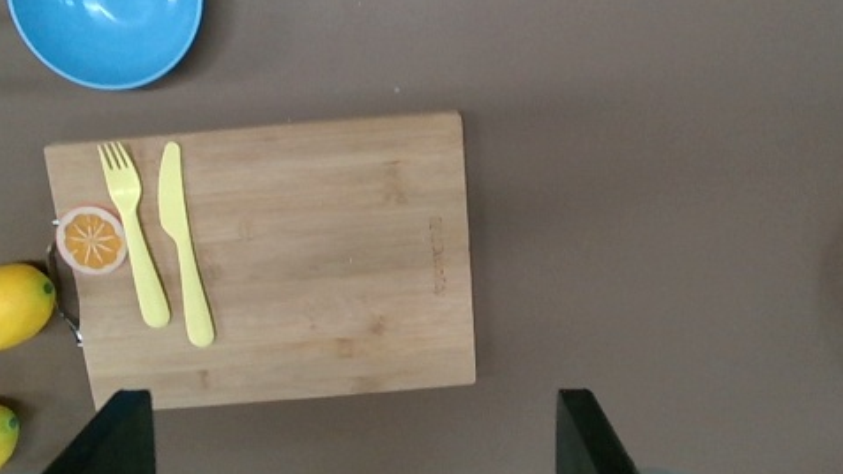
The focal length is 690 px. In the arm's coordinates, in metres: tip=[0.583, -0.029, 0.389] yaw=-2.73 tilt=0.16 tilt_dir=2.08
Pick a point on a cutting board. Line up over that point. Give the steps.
Cutting board: at (329, 227)
Going straight down, the gripper lands at: (378, 100)
Gap right in the picture: about -0.042 m
Gap up in the picture: about -0.099 m
Picture right, in the arm's axes = (cos(yaw), sin(yaw)) = (cos(-2.73), sin(-2.73)) = (-0.916, -0.400)
Picture up, in the arm's axes = (-sin(yaw), cos(yaw)) = (0.400, -0.916)
Move = gap right * picture right + gap up * picture up = -0.042 * (-0.916, -0.400) + (-0.099) * (0.400, -0.916) = (-0.001, 0.107) m
Target = tip + move = (0.583, -0.029) + (-0.001, 0.107) = (0.582, 0.078) m
Distance to move = sqrt((-0.001)^2 + 0.107^2) = 0.107 m
Lined up before the move (within 0.02 m)? 0.107 >= 0.02, so no
